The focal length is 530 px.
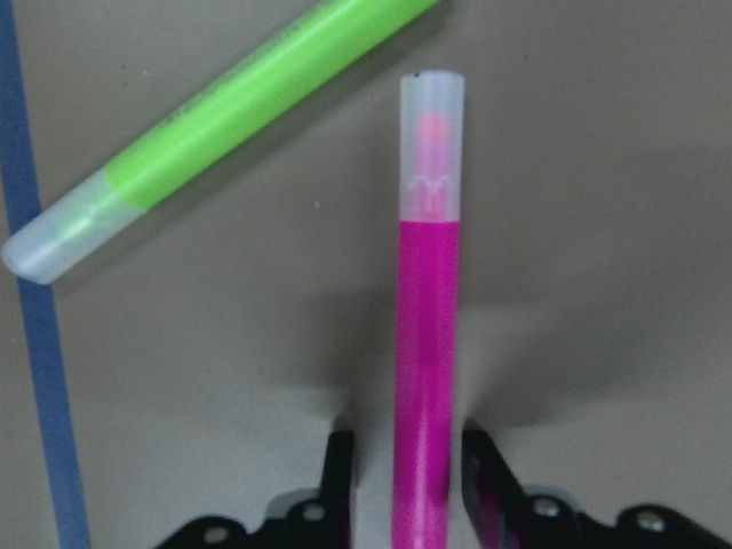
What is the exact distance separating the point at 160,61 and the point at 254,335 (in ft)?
0.254

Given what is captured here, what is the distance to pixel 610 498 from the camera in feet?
0.492

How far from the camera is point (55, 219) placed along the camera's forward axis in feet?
0.449

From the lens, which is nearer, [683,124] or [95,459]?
[683,124]

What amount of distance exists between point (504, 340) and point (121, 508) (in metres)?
0.124

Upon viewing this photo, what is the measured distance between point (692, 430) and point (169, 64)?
0.565ft

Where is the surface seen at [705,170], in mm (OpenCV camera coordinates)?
(86, -27, 135)

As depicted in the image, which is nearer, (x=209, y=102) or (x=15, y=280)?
(x=209, y=102)

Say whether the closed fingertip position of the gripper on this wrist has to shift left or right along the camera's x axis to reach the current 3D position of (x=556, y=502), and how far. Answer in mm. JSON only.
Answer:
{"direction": "right", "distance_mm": 29}

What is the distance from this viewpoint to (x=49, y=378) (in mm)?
154

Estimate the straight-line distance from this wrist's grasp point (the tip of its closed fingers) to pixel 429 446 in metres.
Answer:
0.024

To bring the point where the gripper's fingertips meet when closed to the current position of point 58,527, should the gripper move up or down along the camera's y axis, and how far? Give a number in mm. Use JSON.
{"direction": "down", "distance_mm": 20}

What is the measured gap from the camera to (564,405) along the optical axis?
0.147 m

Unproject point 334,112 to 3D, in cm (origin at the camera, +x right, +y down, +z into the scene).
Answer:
(-0.9, -4.2, 13.9)

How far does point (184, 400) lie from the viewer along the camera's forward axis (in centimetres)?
15.3

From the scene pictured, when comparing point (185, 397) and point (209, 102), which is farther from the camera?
point (185, 397)

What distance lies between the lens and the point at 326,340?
14.8 cm

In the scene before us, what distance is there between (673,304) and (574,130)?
0.053m

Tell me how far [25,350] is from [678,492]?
0.190m

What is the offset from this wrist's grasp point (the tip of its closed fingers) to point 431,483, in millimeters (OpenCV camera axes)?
(5, -2, -19)

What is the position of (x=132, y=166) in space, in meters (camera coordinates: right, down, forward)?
(-0.059, -0.027, 0.132)

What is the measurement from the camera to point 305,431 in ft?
0.501

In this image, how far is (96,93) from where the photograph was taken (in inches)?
5.59

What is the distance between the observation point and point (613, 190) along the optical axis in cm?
13.8

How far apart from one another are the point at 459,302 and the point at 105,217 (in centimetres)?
9.5
